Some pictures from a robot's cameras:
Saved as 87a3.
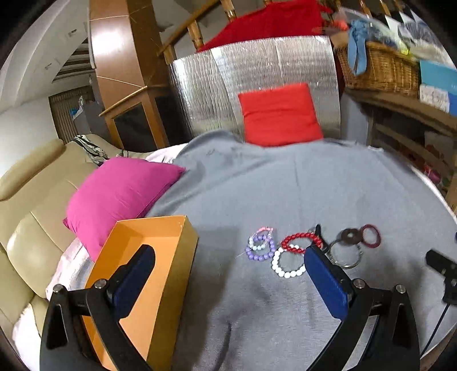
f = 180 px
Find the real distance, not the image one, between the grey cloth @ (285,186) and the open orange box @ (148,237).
14.4 in

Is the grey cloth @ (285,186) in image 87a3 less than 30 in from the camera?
Yes

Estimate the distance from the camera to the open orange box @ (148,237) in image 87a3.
14.7 in

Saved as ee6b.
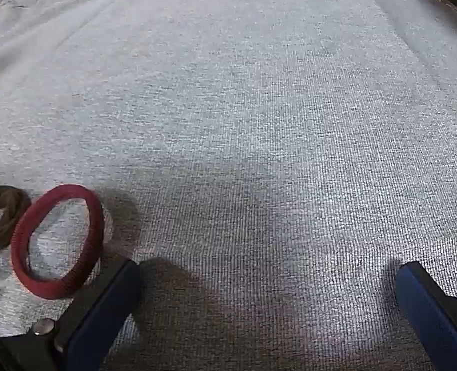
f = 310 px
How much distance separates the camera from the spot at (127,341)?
3.8 in

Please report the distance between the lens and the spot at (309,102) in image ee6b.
6.4 in

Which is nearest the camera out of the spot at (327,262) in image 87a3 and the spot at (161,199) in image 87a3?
The spot at (327,262) in image 87a3

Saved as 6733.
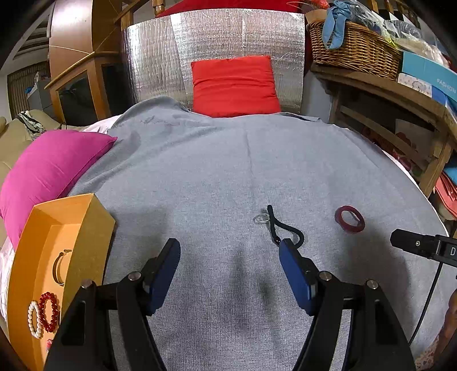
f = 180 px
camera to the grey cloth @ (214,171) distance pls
12.6 in

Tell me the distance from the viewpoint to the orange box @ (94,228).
6.7 in

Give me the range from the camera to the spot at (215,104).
26.9 in

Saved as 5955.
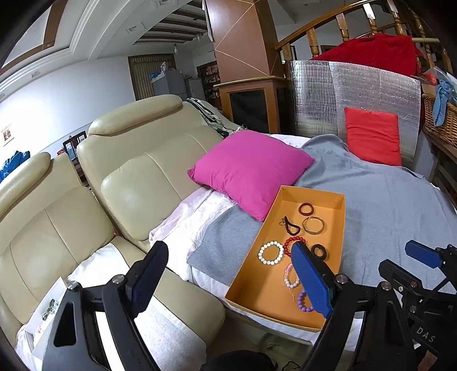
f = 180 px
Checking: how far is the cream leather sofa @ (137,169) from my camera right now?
23.6 in

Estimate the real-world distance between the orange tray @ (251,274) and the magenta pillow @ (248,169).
12.9 in

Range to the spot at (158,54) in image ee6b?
8.3 in

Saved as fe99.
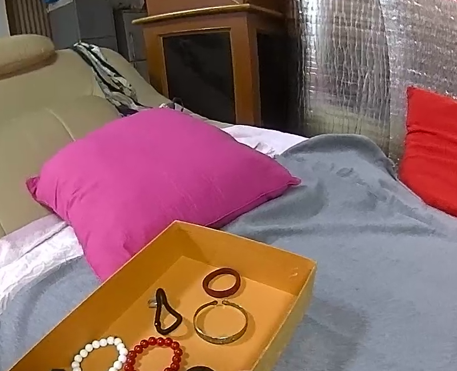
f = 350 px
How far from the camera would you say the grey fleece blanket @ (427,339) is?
14.1 in

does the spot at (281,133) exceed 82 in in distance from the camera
No

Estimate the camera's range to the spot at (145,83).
45.1 in

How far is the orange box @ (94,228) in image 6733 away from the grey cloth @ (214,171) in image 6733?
8.8 in

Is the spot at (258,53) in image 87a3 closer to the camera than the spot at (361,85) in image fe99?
Yes

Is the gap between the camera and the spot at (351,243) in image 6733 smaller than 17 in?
Yes

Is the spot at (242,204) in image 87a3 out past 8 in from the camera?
Yes

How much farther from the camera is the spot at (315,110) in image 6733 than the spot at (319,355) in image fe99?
22.5 in

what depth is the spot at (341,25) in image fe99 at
40.8 in

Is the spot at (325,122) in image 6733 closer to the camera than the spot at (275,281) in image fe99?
No

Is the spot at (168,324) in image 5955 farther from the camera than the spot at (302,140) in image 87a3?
No

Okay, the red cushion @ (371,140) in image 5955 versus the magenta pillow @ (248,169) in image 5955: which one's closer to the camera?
The magenta pillow

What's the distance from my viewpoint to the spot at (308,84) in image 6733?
31.8 in

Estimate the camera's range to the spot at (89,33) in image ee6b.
10.5 in

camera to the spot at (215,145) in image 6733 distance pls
16.0 in

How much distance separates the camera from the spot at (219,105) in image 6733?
26.8 in

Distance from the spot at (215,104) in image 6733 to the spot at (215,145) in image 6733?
15.4 in

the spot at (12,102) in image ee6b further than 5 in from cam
Yes

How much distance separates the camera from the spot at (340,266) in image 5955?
12.6 in

